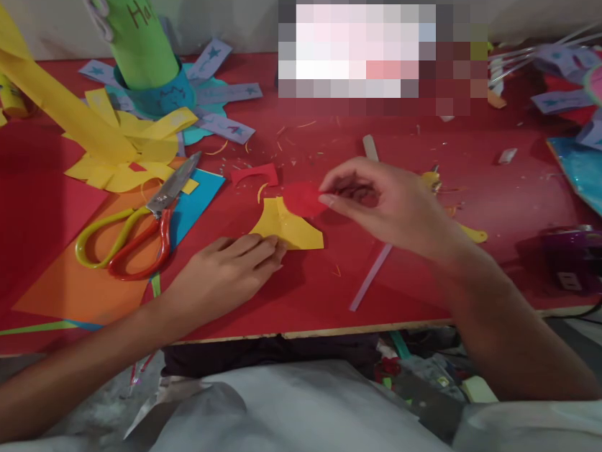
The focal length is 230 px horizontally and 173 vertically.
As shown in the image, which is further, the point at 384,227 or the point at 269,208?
the point at 269,208

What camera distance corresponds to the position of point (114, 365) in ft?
0.595

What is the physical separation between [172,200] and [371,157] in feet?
0.959

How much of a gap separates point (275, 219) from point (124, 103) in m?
0.323

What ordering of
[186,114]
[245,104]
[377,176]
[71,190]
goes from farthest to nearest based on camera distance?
[245,104] → [186,114] → [71,190] → [377,176]

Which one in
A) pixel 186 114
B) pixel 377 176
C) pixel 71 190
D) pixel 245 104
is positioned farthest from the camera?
pixel 245 104

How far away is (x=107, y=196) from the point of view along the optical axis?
25.0cm

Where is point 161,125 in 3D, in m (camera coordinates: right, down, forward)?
(-0.193, -0.188, 0.287)

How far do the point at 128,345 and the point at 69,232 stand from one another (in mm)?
197

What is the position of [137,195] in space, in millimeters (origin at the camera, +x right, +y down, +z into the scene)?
(-217, -56, 266)

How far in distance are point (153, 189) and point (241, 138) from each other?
0.157m

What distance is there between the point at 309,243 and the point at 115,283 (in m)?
0.252

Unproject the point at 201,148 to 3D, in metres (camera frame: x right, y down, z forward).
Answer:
(-0.141, -0.148, 0.304)

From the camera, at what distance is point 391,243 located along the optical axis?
224 millimetres

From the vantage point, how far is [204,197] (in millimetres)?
285

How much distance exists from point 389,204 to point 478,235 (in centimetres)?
19.5

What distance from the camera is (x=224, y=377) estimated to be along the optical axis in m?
0.317

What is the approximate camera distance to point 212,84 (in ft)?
1.089

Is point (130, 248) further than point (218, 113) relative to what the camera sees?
No

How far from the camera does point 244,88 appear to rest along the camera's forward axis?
342 mm

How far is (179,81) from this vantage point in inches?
10.59

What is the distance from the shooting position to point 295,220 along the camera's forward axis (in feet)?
1.004

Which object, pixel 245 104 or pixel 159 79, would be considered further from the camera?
pixel 245 104
